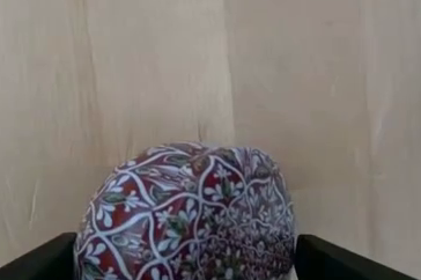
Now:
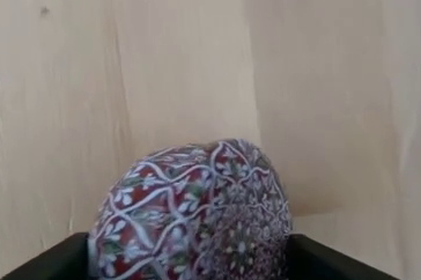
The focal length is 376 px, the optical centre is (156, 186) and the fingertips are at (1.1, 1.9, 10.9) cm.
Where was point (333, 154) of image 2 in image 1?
[307, 131]
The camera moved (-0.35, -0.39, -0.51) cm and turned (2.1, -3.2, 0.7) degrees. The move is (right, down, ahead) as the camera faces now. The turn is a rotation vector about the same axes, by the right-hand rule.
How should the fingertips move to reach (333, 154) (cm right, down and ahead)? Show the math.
Same point in image 1: (307, 131)
Lens distortion: small
With the camera's turn undone = (307, 131) rotated by (-2.1, 3.2, -0.7) degrees = (331, 142)
Disparity in y = 142 - 154 = -12 px
Pixels from centre = 142 - 186 = -44 px
Depth = (focal length × move down - pixels from centre × move ahead) / disparity = (376 × (-0.39) - (-44) × (-0.51)) / (-12) = (-146.64 - 22.44) / (-12) = -169.08 / (-12) = 14.1 cm
Right of the camera = (x - centre x) × depth / focal length = (333 - 156) × 14.1 / 376 = 6.6 cm
Down from the camera = (y - centre y) × depth / focal length = (154 - 186) × 14.1 / 376 = -1.2 cm
From the fingertips = (right, down, depth) - fingertips = (6.6, -1.2, 14.1) - (1.1, 1.9, 10.9) = (5.5, -3.1, 3.2) cm
Between the fingers? no
